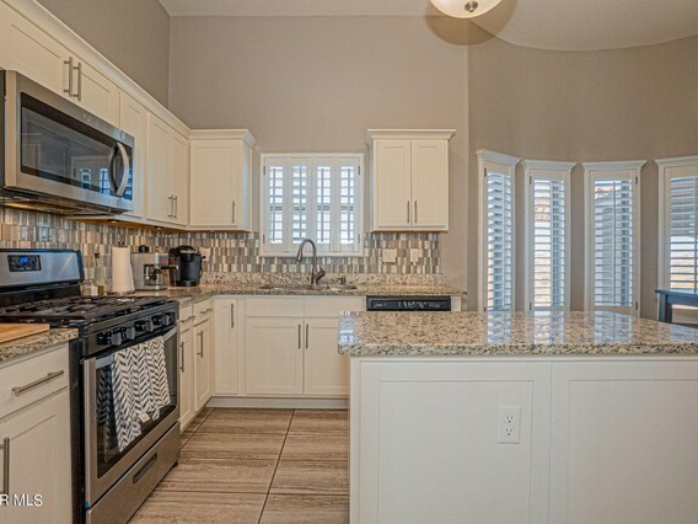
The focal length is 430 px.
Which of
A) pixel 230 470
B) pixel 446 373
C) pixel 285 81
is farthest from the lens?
pixel 285 81

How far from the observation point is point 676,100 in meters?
4.54

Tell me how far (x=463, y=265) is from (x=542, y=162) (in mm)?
1633

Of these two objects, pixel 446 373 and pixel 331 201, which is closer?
pixel 446 373

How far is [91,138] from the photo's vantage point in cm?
212

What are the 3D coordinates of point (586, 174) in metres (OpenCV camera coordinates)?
(2.64, -0.98, 4.72)

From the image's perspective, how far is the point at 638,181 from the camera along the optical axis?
15.3 feet

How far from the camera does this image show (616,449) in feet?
4.59

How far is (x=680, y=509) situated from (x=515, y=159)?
3.65 meters

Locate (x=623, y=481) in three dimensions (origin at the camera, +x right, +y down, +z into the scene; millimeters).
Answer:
(903, 721, 1399)

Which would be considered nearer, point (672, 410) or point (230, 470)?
point (672, 410)

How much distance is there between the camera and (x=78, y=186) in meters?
2.02

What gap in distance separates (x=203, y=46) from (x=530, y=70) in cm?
335

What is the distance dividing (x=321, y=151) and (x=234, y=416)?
2.39 meters

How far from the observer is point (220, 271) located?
157 inches

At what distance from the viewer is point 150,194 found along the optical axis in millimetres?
2947

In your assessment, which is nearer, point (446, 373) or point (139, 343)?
point (446, 373)

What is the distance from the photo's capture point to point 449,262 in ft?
13.0

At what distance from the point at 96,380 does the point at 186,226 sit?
2132 millimetres

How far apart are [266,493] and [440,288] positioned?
2.02 m

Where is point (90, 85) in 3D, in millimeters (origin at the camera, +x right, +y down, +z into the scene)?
(-1351, -921, 2230)

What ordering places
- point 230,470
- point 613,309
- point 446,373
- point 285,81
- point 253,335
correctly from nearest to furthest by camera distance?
1. point 446,373
2. point 230,470
3. point 253,335
4. point 285,81
5. point 613,309

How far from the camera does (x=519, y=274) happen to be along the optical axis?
451 centimetres
